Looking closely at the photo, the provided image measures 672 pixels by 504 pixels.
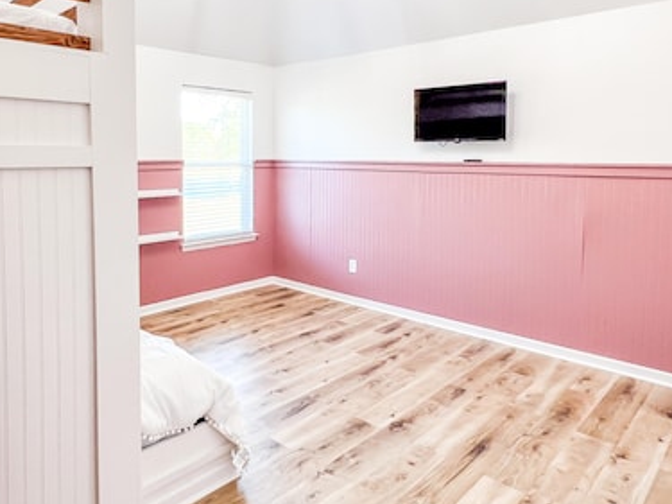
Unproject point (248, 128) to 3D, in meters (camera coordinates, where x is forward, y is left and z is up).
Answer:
(4.80, 0.90, 1.26)

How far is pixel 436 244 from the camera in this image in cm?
419

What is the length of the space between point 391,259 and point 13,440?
341 cm

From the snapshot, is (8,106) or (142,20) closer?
(8,106)

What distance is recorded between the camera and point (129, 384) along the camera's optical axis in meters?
1.61

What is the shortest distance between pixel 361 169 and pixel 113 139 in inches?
126

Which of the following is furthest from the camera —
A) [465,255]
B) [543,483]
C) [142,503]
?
[465,255]

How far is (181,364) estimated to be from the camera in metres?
2.11

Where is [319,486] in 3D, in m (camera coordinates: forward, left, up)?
(2.23, 0.09, -0.96)

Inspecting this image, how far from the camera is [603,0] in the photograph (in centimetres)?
320

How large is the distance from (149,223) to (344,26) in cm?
236

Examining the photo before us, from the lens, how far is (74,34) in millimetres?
1363

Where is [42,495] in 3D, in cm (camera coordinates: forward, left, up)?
(146, 89, -72)

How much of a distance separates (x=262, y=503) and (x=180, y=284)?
2612 mm

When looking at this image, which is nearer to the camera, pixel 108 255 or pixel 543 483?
pixel 108 255

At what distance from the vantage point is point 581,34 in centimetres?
336

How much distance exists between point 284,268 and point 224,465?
3112 millimetres

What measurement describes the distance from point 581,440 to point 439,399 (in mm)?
671

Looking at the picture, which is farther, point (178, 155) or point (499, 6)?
point (178, 155)

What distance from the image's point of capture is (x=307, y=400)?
2911 mm

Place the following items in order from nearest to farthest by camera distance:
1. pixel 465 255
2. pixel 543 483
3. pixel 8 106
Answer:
pixel 8 106, pixel 543 483, pixel 465 255

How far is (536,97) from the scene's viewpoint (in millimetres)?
3595

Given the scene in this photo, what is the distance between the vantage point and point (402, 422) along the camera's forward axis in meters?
2.78
